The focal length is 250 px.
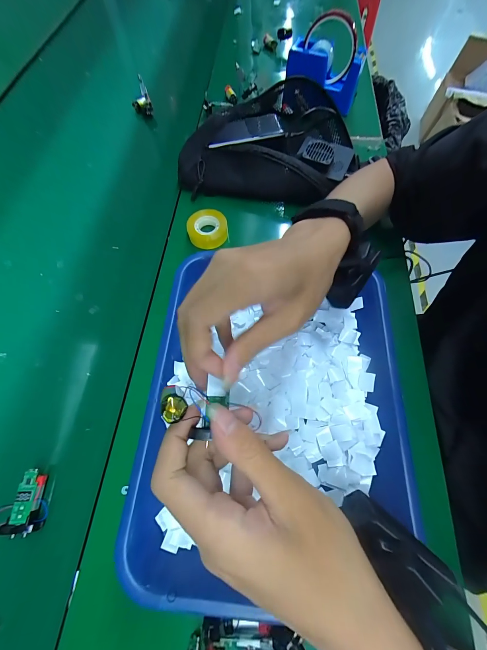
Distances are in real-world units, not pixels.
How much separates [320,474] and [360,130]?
685mm

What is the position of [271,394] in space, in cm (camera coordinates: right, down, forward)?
(2.9, 7.4, 26.6)

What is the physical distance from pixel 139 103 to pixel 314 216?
0.50 m

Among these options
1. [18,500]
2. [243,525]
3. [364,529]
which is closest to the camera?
[243,525]

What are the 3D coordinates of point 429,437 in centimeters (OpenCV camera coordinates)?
(21.5, 13.0, 29.0)

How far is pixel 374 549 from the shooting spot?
0.503 ft

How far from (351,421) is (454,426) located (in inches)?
4.98

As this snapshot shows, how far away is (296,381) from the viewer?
272 mm

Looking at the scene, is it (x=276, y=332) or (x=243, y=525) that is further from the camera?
(x=276, y=332)

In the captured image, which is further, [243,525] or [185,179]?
[185,179]

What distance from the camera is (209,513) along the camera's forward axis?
0.12 meters

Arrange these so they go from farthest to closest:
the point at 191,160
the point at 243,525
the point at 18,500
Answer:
the point at 191,160, the point at 18,500, the point at 243,525

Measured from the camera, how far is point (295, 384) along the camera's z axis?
0.889 feet

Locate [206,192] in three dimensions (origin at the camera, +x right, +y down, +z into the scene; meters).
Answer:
(-0.059, -0.212, 0.398)

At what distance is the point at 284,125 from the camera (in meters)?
0.40

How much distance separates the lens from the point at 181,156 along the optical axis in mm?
392

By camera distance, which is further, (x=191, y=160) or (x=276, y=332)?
(x=191, y=160)

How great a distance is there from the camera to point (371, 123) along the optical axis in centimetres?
55.7

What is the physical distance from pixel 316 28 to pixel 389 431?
2.051ft

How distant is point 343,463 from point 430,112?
226.8 centimetres

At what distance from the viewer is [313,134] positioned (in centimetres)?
41.1

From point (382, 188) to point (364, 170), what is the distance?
0.112ft

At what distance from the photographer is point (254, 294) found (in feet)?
0.46
